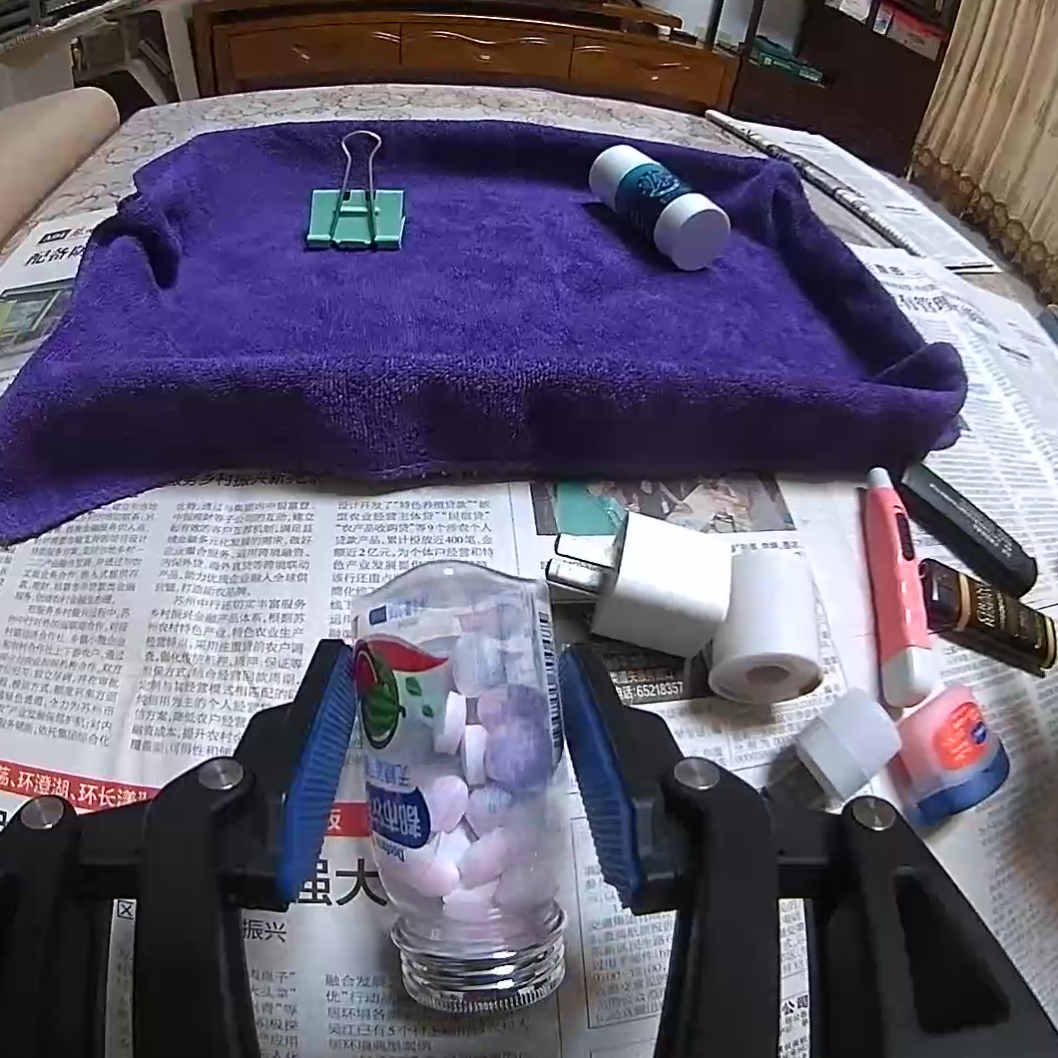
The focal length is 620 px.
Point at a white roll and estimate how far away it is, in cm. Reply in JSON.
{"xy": [768, 642], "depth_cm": 12.7}
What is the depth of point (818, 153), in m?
0.470
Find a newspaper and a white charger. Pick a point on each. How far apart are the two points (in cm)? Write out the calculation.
Newspaper: pixel (69, 638), depth ≈ 14.2 cm
White charger: pixel (668, 592), depth ≈ 13.3 cm
Gap in the image plane ≈ 15.6 cm
Depth gap = 14.2 - 13.3 = 0.9 cm
Straight-line distance = √(gap in the image plane² + depth gap²) = √(15.6² + 0.9²) = 15.6 cm
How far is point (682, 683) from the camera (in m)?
0.146
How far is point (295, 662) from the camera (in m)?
0.145
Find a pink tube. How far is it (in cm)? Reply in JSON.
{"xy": [900, 596], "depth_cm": 14.9}
